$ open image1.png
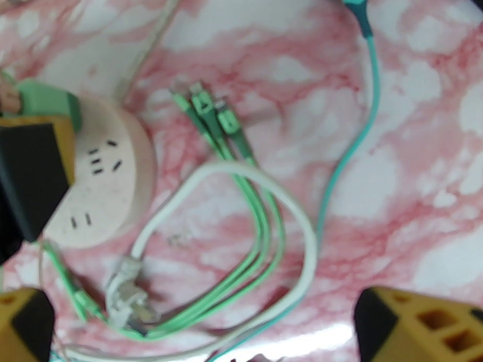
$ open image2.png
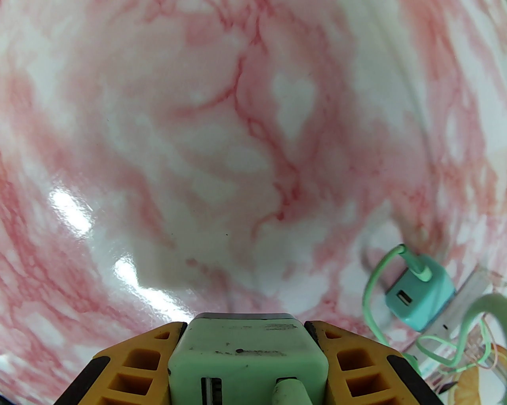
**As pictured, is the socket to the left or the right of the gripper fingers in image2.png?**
right

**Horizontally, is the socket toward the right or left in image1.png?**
left

